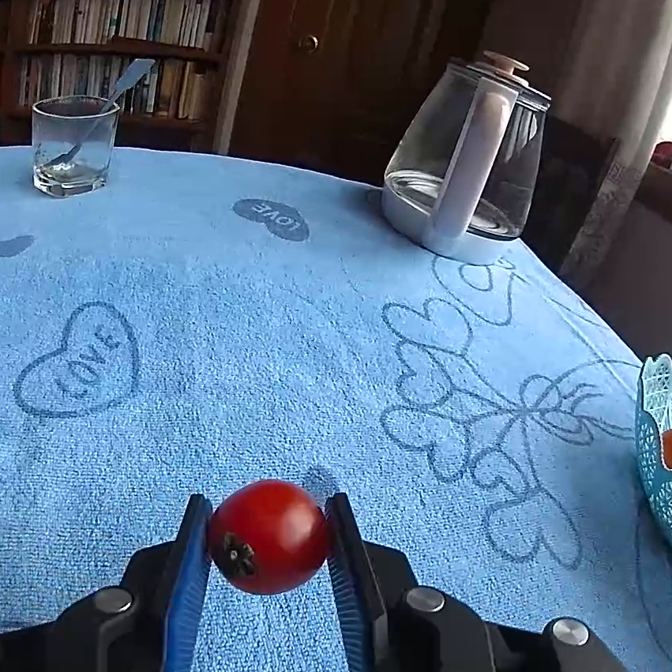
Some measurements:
Q1. teleop here, will the red tomato at pixel (266, 534) fit between the pads at 1 centimeter open?
[A] No [B] Yes
A1. [A]

Q2. What's the camera's distance to the spoon at pixel (139, 67)?
[A] 29.3 centimeters [B] 14.2 centimeters [C] 6.9 centimeters
A2. [A]

Q3. Looking at this photo, what's the depth of the red tomato at pixel (266, 534)?
[A] 10.4 centimeters [B] 22.5 centimeters
A3. [A]

